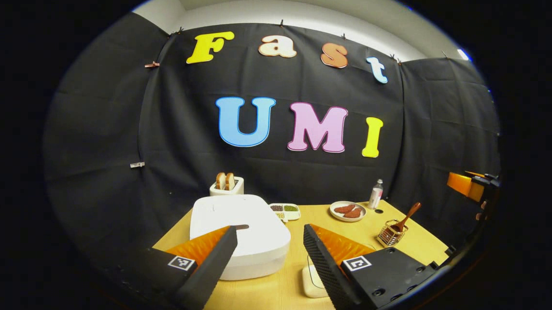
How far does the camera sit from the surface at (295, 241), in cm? 49.6 cm.
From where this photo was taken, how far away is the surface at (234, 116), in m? 0.798 m.
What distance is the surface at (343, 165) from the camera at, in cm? 88.4 cm.
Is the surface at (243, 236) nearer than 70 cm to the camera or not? Yes.
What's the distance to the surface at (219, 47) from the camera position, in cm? 69.2 cm.
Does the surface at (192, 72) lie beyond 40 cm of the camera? Yes.
